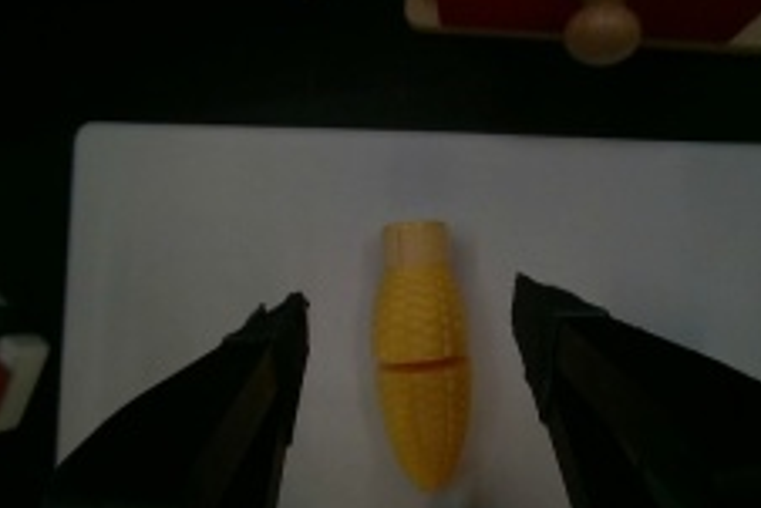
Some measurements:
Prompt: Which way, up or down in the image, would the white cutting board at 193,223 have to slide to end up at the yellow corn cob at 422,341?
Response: down

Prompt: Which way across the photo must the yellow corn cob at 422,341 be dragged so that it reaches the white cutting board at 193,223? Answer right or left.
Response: left

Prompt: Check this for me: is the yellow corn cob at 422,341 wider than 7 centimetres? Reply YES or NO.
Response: NO

